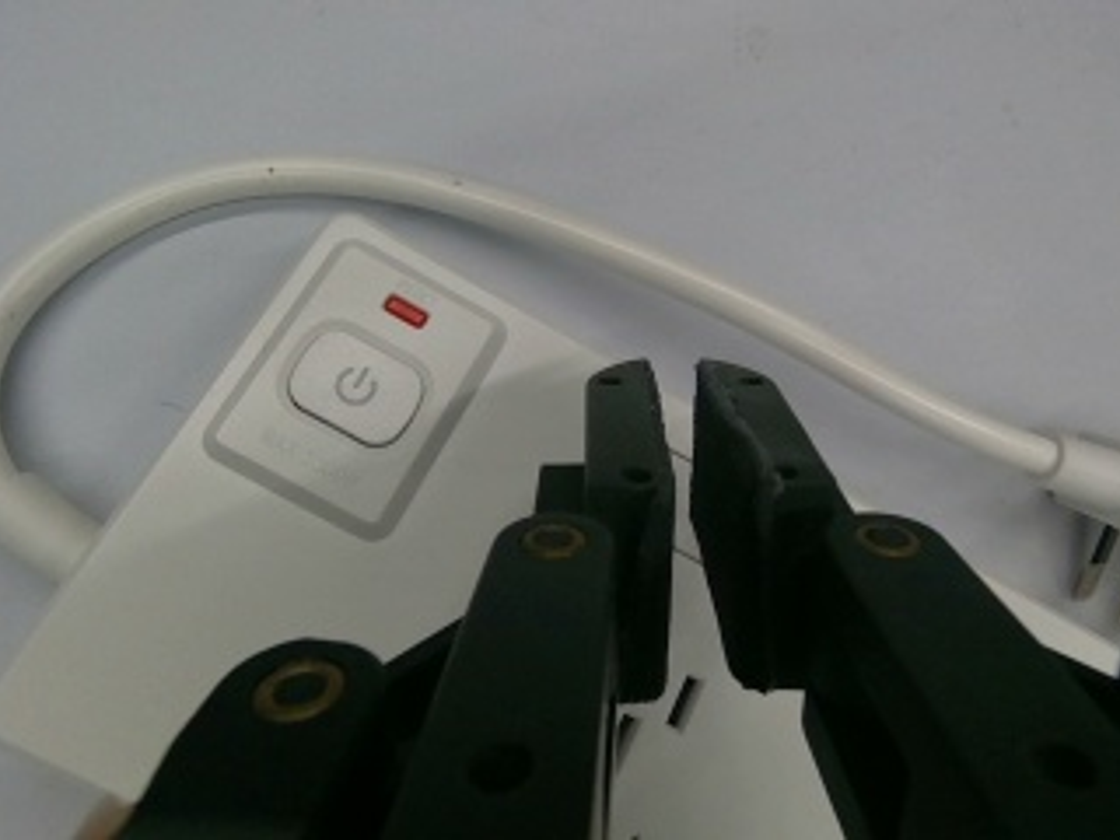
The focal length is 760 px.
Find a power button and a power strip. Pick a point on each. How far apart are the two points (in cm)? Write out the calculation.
Power button: pixel (358, 390), depth ≈ 11.0 cm
Power strip: pixel (330, 491), depth ≈ 10.6 cm
Difference across the image ≈ 1.5 cm
Depth difference = 11.0 − 10.6 = 0.4 cm
Straight-line distance = √(difference across the image² + depth difference²) = √(1.5² + 0.4²) = 1.6 cm
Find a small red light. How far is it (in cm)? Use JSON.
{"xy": [407, 313], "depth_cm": 11.5}
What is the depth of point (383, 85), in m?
0.150
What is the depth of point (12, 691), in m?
0.095
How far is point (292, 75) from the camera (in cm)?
14.6
